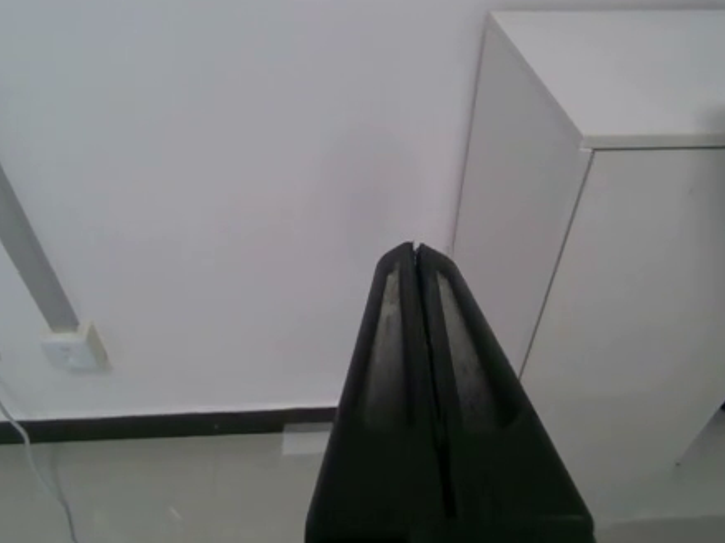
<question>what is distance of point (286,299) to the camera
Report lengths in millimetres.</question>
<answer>around 853 millimetres</answer>
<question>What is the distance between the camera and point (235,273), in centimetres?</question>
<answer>around 80.8 centimetres</answer>
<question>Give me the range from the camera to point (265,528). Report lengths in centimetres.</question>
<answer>around 96.2 centimetres</answer>
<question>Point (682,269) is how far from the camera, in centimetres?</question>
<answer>around 43.2 centimetres</answer>
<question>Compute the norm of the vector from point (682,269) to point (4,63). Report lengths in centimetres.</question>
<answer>around 70.2 centimetres</answer>
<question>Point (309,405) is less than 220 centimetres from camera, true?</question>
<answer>yes</answer>
